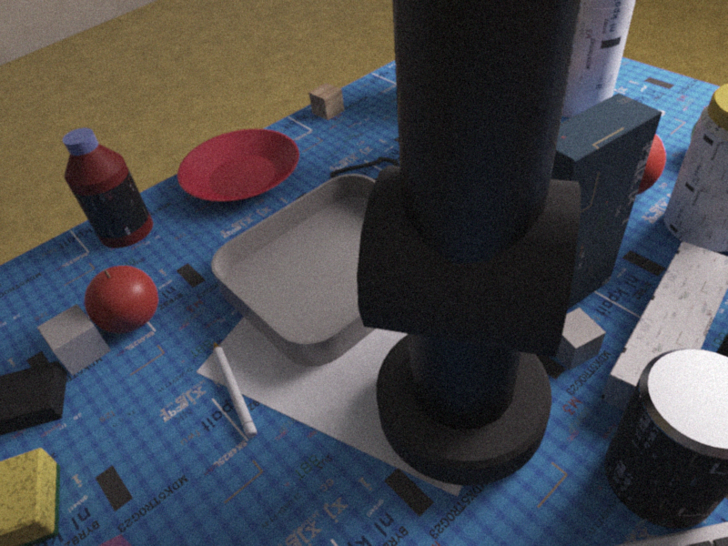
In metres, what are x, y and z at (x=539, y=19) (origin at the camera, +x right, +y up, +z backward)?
(0.065, 0.094, -0.213)

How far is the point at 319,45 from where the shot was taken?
2.466 m

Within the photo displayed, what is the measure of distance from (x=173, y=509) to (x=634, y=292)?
17.28 inches

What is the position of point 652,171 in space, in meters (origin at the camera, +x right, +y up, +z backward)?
(0.292, 0.103, -0.580)

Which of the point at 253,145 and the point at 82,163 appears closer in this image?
the point at 82,163

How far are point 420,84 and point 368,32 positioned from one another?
97.54 inches

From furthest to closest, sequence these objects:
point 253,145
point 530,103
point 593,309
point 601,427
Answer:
1. point 253,145
2. point 593,309
3. point 601,427
4. point 530,103

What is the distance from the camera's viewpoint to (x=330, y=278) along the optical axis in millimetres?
578

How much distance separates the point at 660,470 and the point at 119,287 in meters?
0.450

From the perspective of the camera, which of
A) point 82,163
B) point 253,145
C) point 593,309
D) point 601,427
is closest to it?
point 601,427

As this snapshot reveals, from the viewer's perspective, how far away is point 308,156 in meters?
0.738

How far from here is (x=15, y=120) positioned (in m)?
2.249

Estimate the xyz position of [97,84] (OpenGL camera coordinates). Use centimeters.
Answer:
(-111.8, 79.3, -240.6)

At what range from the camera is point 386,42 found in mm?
2431

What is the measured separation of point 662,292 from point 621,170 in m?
0.125

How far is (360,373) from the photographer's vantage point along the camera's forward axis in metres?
0.498

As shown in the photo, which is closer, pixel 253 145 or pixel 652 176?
pixel 652 176

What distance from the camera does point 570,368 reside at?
18.90 inches

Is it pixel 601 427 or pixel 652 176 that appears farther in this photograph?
pixel 652 176

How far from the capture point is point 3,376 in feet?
1.665

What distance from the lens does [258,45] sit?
252.3cm

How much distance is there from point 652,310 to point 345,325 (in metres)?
0.256

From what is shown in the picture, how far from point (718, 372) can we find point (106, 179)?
0.558 meters
